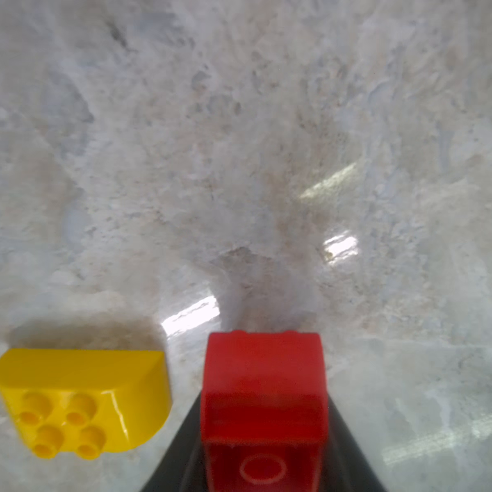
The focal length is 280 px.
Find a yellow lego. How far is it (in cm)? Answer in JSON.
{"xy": [88, 402], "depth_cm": 9.7}
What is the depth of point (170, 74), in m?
0.076
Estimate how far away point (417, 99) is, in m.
0.079
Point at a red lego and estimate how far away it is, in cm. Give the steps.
Location: (263, 411)
Edge pixels: (200, 411), (327, 411)
Apparent span = 327 - 200 = 127 px
Actual span ≈ 3.3 cm
Depth = focal length · actual span / apparent span = 280 · 3.3 / 127 = 7.3 cm
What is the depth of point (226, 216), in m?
0.092
